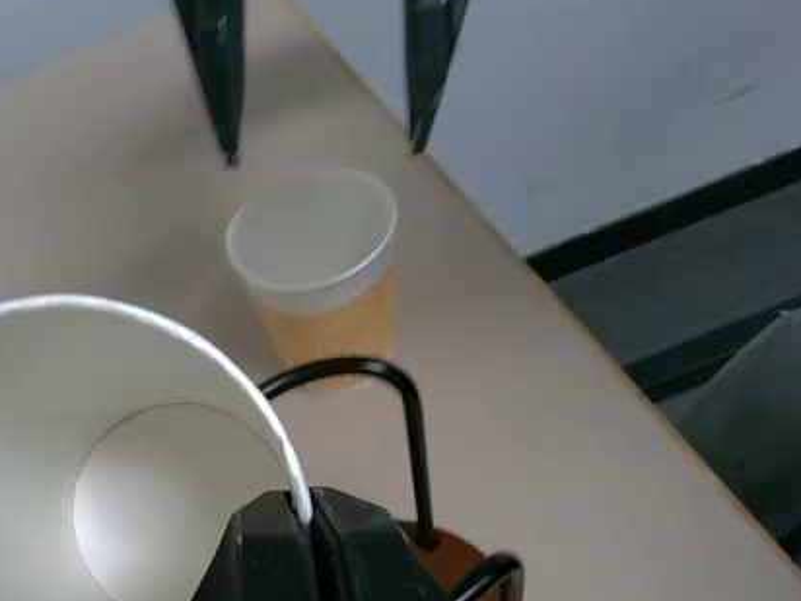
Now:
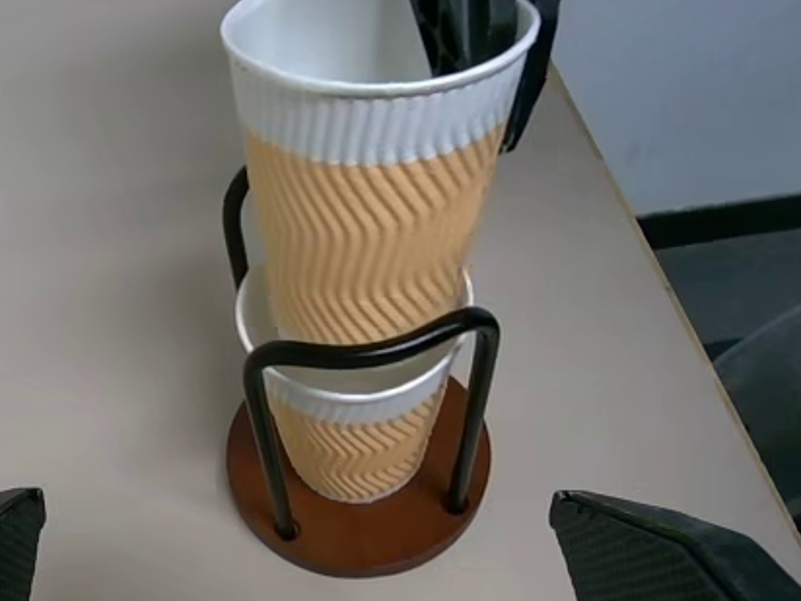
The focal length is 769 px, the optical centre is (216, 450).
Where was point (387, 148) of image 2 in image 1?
moved
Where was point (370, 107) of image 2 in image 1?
moved
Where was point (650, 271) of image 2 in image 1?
[618, 383]
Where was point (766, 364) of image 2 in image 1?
[740, 405]
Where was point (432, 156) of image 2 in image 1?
moved
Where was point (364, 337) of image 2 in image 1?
moved
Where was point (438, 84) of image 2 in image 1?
moved
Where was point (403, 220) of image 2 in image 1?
moved
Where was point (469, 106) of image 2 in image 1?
moved
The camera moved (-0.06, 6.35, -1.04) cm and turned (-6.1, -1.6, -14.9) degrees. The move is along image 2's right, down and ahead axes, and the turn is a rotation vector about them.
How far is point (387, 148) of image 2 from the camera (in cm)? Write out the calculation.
In image 1: it moved, so can't triangulate
Depth by eye ≈ 15.4 cm
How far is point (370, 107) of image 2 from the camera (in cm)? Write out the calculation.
In image 1: it moved, so can't triangulate
Depth by eye ≈ 14.7 cm
